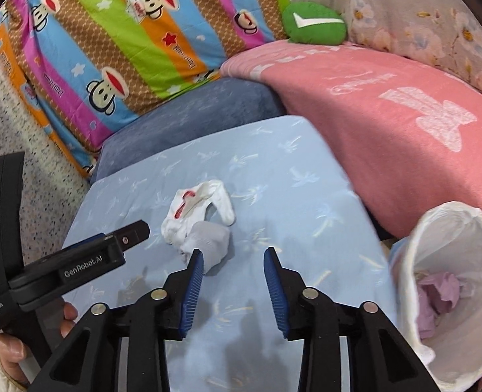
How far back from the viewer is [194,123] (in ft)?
2.060

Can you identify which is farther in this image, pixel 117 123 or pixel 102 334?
pixel 117 123

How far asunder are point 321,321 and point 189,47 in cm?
101.9

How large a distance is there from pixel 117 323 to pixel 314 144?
37.2cm

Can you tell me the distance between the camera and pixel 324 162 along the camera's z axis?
0.313m

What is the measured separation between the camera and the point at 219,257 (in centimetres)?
22.7

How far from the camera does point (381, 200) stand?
0.369 m

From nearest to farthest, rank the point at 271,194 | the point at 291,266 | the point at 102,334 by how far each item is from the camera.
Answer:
1. the point at 102,334
2. the point at 291,266
3. the point at 271,194

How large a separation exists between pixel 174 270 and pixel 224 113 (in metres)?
0.540

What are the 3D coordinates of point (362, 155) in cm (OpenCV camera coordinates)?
(26.4, -9.0, 38.8)

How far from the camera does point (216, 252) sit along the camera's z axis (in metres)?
0.220

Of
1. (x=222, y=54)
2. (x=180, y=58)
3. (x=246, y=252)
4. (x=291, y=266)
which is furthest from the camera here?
(x=222, y=54)

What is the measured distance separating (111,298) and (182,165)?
29.2 cm

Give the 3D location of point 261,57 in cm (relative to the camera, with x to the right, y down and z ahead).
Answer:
(9.3, -61.0, 75.6)

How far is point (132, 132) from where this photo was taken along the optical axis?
2.410 feet

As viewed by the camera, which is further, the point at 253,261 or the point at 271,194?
the point at 271,194

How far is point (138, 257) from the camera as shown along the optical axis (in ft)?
0.950

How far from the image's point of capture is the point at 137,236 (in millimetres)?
156

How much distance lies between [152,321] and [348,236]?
0.227 m

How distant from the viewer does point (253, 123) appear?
1.500 feet

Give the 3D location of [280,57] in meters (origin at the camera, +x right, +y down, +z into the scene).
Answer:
(0.163, -0.563, 0.688)

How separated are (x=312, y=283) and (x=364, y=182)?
1.064 ft
